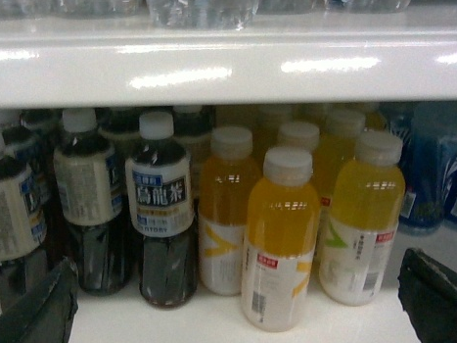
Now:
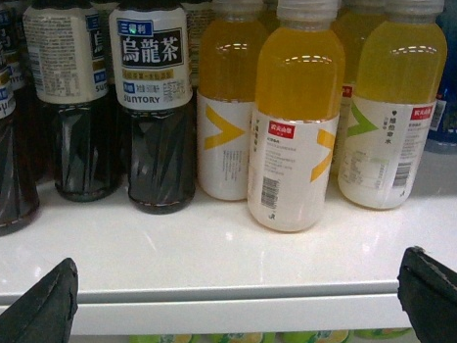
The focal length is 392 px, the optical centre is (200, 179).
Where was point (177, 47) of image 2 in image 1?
[182, 190]
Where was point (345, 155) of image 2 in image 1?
[324, 259]
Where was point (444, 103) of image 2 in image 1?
[414, 195]
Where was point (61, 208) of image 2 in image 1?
[82, 301]
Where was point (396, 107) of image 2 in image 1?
[363, 233]
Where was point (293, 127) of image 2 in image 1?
[276, 261]
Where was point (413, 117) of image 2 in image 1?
[377, 240]
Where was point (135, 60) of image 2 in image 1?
[147, 202]
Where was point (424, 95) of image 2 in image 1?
[386, 224]
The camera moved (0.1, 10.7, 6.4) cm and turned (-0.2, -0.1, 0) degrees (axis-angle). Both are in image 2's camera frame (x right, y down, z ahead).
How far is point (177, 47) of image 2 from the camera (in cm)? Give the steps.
In image 1: (182, 190)
Lens distortion: small
Corrected for the turn = (182, 190) rotated by (0.2, 0.1, 0) degrees = (183, 189)
Parallax in y = 189 - 47 = 142 px
Pixels from centre = 189 - 179 = 10 px
Depth = (focal length * move down - pixels from centre * move ahead) / parallax = (392 * 10.7 - 10 * 6.4) / 142 = (4194.4 - 64) / 142 = 4130.4 / 142 = 29.1 cm
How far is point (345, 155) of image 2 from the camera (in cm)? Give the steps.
In image 1: (324, 259)
Lens distortion: small
Corrected for the turn = (324, 259) rotated by (0.2, 0.1, 0) degrees = (325, 258)
Parallax in y = 258 - 155 = 103 px
Pixels from centre = 258 - 179 = 79 px
Depth = (focal length * move down - pixels from centre * move ahead) / parallax = (392 * 10.7 - 79 * 6.4) / 103 = (4194.4 - 505.6) / 103 = 3688.8 / 103 = 35.8 cm
